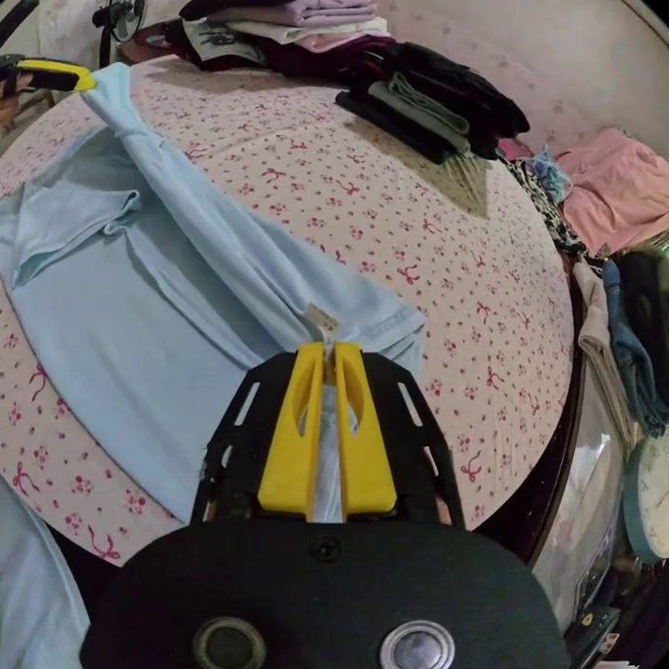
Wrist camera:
Along the camera's viewing axis, the point at (x=494, y=244) is 35.9 cm out.
Along the camera's viewing axis, the point at (x=164, y=392) is 15.1 cm out.
Along the camera's viewing axis, the point at (x=395, y=221) is 29.3 cm out.
Along the camera's viewing axis, the point at (x=481, y=492) is 19.9 cm out.
Along the camera's viewing axis, the point at (x=323, y=124) is 34.7 cm out.
Along the camera's viewing axis, the point at (x=468, y=272) is 30.4 cm out.
Measured in 3D, the distance from the point at (x=395, y=221) to the point at (x=468, y=272) is 11.1 cm.
Straight-line distance, the point at (x=494, y=244) to the point at (x=323, y=124): 32.9 cm.
